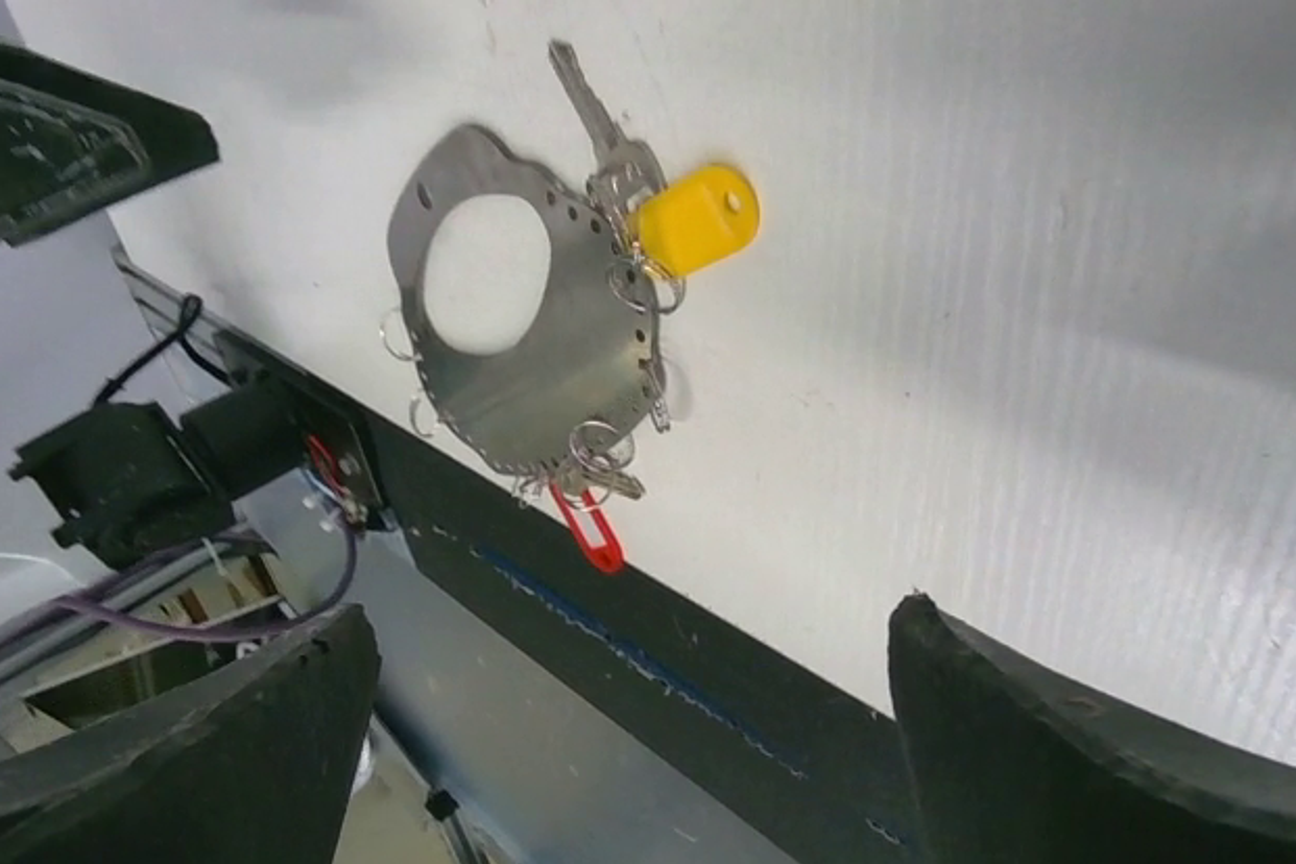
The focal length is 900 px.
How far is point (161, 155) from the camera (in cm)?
22.7
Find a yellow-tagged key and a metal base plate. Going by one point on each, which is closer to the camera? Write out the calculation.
Yellow-tagged key: pixel (700, 218), depth ≈ 22.8 cm
Metal base plate: pixel (516, 397), depth ≈ 35.1 cm
Comparison: 22.8 < 35.1
Answer: yellow-tagged key
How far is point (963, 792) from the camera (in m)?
0.114
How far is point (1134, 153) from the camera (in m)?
0.150
